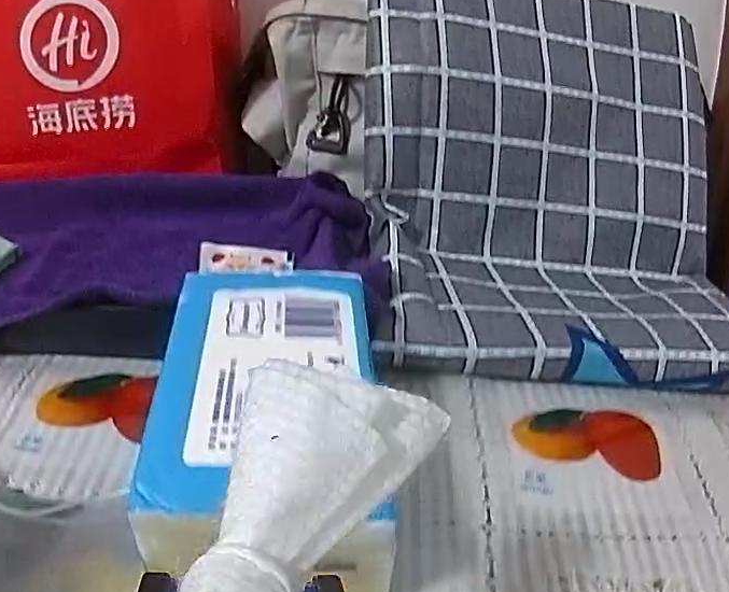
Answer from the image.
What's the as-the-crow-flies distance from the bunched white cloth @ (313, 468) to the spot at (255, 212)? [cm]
40.7 centimetres

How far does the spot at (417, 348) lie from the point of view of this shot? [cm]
34.9 centimetres

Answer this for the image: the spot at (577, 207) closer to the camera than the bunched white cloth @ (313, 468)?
no

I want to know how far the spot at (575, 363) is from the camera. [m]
0.357 metres

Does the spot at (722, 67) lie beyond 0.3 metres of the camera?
yes

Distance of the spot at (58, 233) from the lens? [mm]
491 millimetres

